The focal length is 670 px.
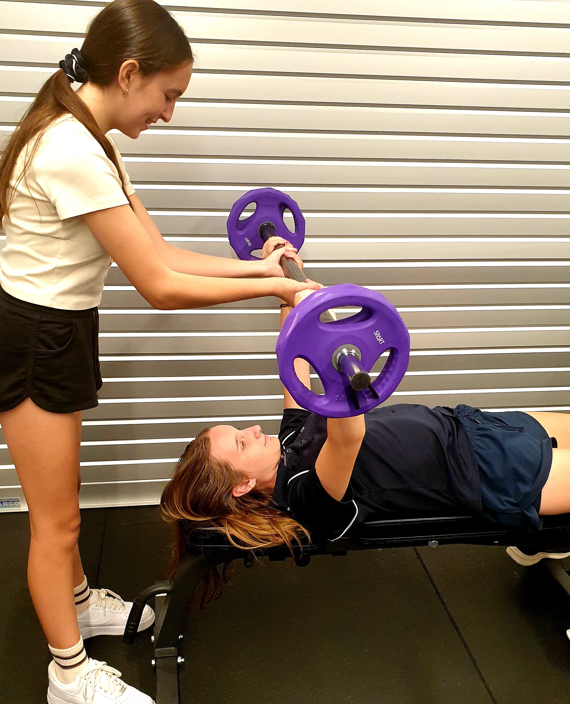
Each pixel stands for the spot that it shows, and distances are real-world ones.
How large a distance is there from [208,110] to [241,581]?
1.62 metres

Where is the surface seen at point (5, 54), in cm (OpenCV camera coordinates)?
(-86, -92, 211)

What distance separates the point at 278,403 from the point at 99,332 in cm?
75

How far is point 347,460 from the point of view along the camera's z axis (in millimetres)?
1514

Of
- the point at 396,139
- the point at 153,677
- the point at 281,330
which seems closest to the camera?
the point at 281,330

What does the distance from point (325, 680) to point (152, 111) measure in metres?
1.65

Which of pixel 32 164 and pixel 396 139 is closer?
pixel 32 164

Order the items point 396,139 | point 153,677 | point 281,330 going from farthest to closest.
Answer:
point 396,139 → point 153,677 → point 281,330

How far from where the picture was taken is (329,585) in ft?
7.64

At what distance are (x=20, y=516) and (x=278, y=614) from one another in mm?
1164

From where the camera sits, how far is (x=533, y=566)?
7.99 feet

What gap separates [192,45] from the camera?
7.06 ft

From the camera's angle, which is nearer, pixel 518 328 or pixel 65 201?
pixel 65 201

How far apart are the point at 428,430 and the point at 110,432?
133cm

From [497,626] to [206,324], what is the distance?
4.80ft

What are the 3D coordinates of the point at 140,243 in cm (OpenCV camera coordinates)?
(-32, -24, 149)

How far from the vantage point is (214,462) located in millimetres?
1840

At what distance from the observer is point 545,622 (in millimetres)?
2178

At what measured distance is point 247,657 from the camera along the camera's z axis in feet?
6.72

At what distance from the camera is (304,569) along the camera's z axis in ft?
7.93

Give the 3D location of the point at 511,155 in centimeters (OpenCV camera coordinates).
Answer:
(83, -72, 241)

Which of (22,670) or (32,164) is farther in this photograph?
(22,670)

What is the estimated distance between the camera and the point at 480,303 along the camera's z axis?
263 centimetres
